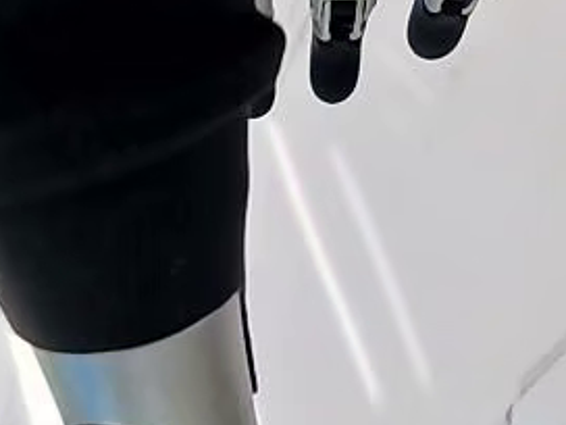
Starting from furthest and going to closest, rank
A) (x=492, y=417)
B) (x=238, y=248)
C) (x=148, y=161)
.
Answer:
(x=492, y=417), (x=238, y=248), (x=148, y=161)

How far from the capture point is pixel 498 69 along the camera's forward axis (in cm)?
66.6

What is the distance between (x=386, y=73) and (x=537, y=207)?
0.215 metres

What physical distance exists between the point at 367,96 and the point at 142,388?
26.56 inches

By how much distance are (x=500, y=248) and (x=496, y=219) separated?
2.9 centimetres

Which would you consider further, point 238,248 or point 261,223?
point 261,223

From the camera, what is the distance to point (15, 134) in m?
0.045

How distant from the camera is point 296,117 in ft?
2.453

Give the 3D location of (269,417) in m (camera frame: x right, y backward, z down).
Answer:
(-0.014, -0.684, 0.231)

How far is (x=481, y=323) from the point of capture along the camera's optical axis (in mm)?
621

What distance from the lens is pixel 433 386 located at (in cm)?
62.4

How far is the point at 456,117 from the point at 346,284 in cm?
20.2

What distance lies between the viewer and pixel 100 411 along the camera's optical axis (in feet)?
0.224

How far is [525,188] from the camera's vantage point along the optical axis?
24.90 inches

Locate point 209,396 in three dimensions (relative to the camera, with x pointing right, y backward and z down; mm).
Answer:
(-9, -72, 22)

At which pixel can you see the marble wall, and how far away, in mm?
[550, 251], 611 mm

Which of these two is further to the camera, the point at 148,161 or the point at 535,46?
the point at 535,46

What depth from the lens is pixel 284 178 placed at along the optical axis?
738mm
